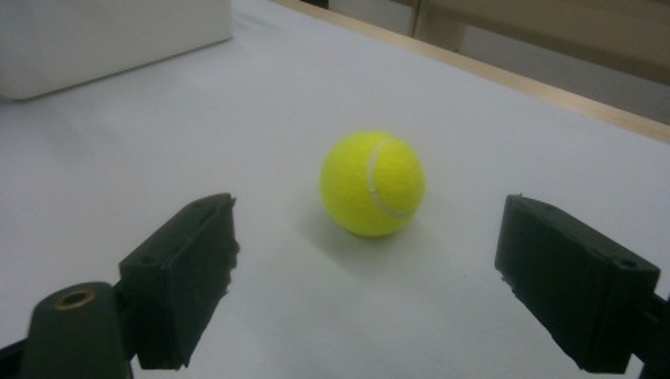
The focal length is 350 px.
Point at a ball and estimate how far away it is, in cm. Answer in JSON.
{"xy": [375, 185], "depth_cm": 19.5}
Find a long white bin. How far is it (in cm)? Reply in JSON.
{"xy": [111, 38], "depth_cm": 35.5}
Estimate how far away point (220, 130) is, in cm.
31.7
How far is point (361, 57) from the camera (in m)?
0.442
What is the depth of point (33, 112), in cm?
32.2
